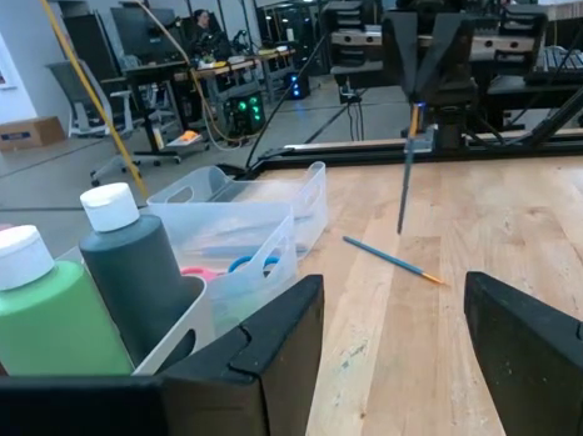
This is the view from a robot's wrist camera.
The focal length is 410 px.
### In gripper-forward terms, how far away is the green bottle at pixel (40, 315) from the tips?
67 mm

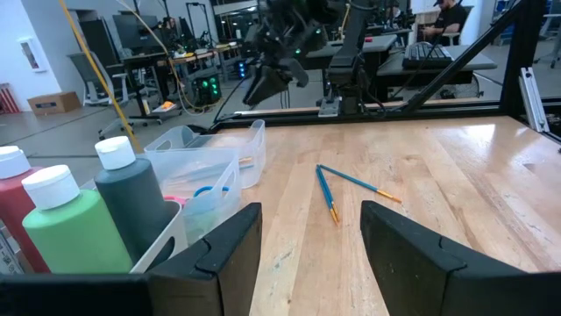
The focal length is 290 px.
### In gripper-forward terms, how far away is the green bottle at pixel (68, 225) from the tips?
70 mm

